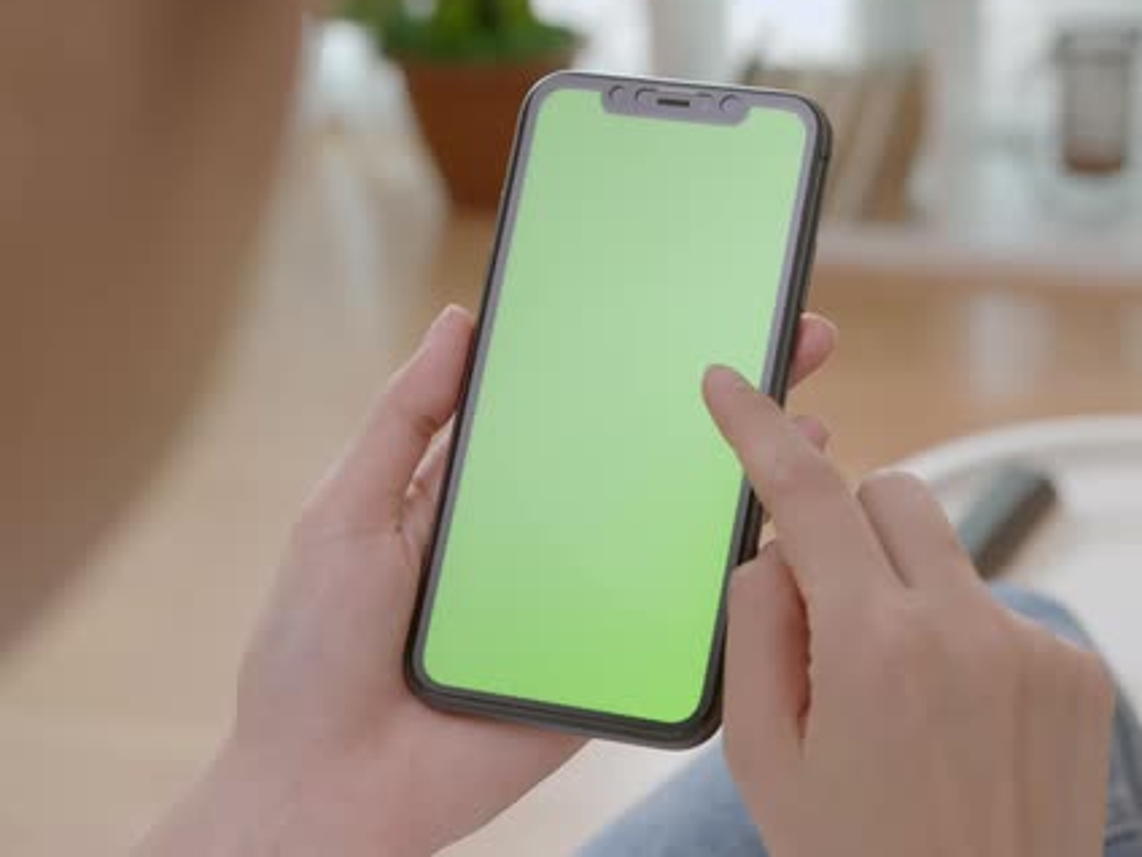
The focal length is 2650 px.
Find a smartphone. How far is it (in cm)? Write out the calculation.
Pixel: (615, 402)
Endpoints: (545, 720), (690, 84)
Span in pixels = √((690 − 545)² + (720 − 84)²) = 652 px
Actual span ≈ 14.0 cm
Distance from the camera = focal length × actual span / span in pixels = 2650 × 14.0 / 652 = 56.9 cm
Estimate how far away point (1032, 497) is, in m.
0.786
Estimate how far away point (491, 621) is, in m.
0.568
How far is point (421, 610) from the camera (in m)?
0.566
